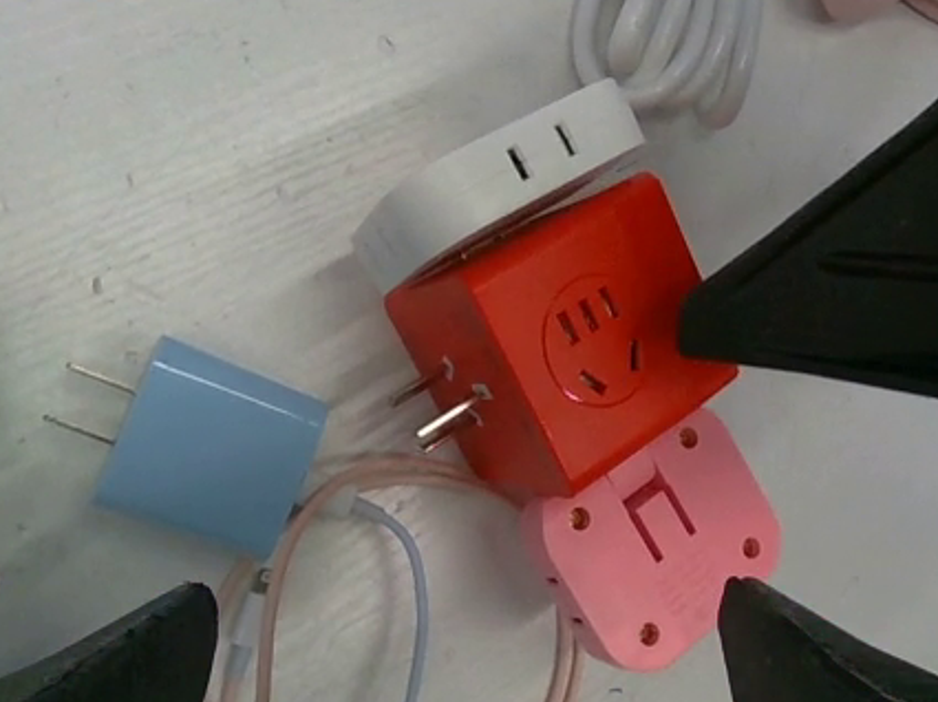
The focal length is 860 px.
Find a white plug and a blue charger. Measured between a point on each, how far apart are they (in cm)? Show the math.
White plug: pixel (535, 162), depth ≈ 17.8 cm
Blue charger: pixel (217, 442), depth ≈ 19.5 cm
Gap in the image plane ≈ 9.2 cm
Depth gap = 19.5 - 17.8 = 1.7 cm
Distance = √(gap in the image plane² + depth gap²) = √(9.2² + 1.7²) = 9.4 cm
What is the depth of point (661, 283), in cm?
20.7
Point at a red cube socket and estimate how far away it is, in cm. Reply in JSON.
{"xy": [539, 334], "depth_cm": 19.4}
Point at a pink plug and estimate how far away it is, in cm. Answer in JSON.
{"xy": [638, 555], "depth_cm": 22.2}
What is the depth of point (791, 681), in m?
0.113
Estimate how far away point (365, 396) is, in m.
0.237
